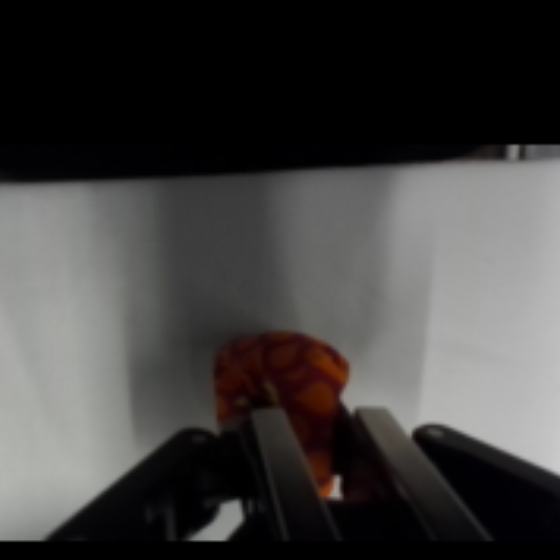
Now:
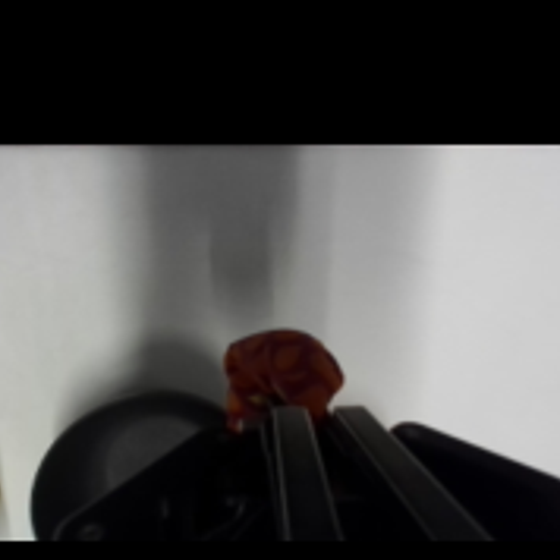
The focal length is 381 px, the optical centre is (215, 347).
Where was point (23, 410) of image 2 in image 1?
out of view
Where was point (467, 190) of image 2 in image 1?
out of view
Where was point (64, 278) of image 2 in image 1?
out of view
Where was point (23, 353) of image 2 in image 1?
out of view
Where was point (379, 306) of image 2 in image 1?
hidden
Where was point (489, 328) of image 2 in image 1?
out of view
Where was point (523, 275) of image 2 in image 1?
out of view
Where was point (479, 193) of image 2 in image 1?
out of view
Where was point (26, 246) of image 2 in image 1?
out of view
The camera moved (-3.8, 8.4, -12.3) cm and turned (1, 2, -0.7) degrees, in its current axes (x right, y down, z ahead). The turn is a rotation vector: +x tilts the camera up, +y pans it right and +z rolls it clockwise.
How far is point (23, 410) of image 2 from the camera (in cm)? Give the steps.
Same point in image 1: out of view, so can't triangulate
Estimated depth ~ 30.5 cm
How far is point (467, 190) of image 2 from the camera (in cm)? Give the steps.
Same point in image 1: out of view, so can't triangulate
Estimated depth ~ 30.4 cm
